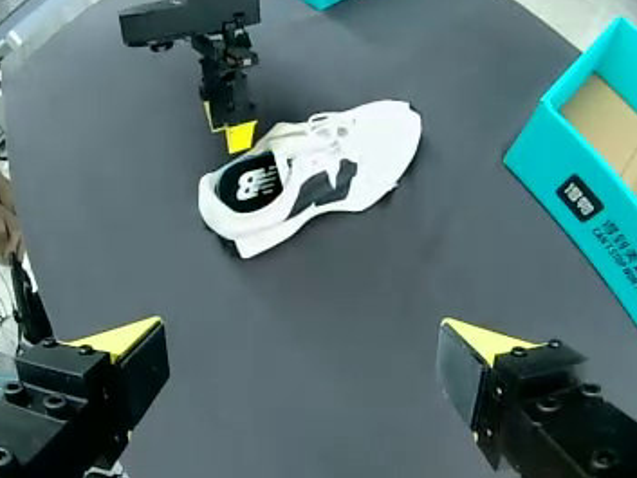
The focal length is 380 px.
I'm about to grab the shoe at pixel x=311, y=168. How wide is it, in millimeters?
112 mm.
Please tell me the depth of the shoe at pixel x=311, y=168 as seen from the camera. Measure in millimeters.
395 mm.
